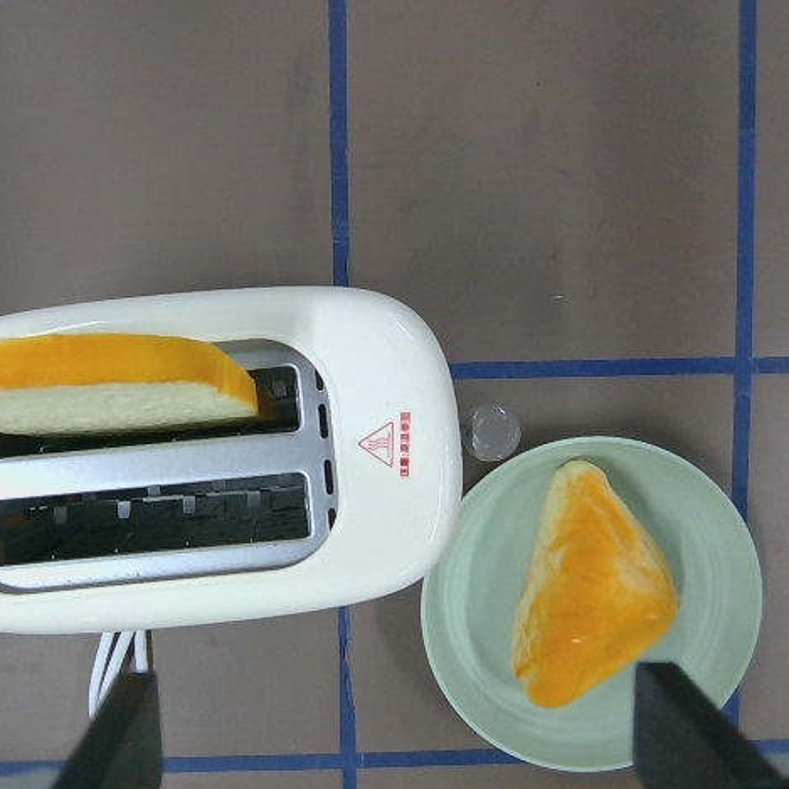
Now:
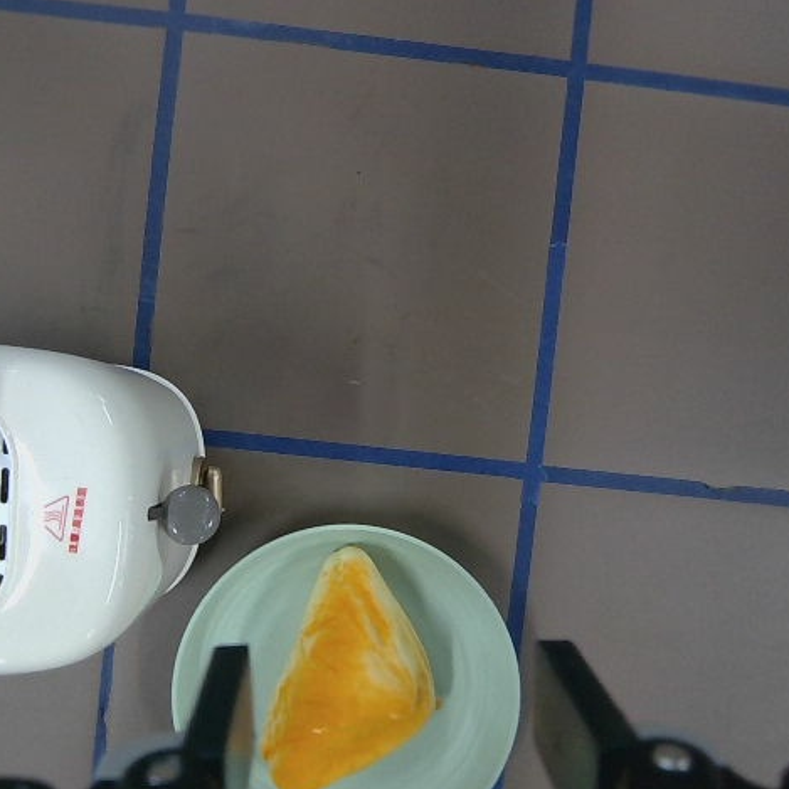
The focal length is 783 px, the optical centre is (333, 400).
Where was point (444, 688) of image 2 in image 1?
[680, 589]
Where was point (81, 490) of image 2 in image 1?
[404, 414]
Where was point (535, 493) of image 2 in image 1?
[748, 386]
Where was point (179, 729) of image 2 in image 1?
[433, 660]
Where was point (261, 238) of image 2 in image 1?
[448, 163]
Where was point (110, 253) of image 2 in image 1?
[298, 198]
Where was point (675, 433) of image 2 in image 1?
out of view
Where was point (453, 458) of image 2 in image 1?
[662, 361]
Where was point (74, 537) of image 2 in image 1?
[404, 461]
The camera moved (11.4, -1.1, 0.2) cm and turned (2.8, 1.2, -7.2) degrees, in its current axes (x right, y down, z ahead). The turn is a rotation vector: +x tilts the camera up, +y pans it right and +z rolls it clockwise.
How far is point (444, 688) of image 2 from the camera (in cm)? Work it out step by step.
Match in image 1: (680, 589)
Lens distortion: small
Corrected for the turn = (680, 589) rotated by (-2.8, -1.2, 7.2) degrees = (637, 670)
Disparity in x = 637 − 444 = 193 px
Pixels from centre = 637 − 333 = 304 px
Depth = (focal length × move right − pixels from centre × move ahead) ÷ disparity = (783 × 11.4 − 304 × 0.2) ÷ 193 = (8926.2 − 60.8) ÷ 193 = 8865.4 ÷ 193 = 45.9 cm
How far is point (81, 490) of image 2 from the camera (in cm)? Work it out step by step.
Match in image 1: (404, 414)
Lens distortion: small
Corrected for the turn = (404, 414) rotated by (-2.8, -1.2, 7.2) degrees = (383, 460)
Disparity in x = 383 − 81 = 302 px
Pixels from centre = 383 − 333 = 50 px
Depth = (focal length × move right − pixels from centre × move ahead) ÷ disparity = (783 × 11.4 − 50 × 0.2) ÷ 302 = (8926.2 − 10) ÷ 302 = 8916.2 ÷ 302 = 29.5 cm
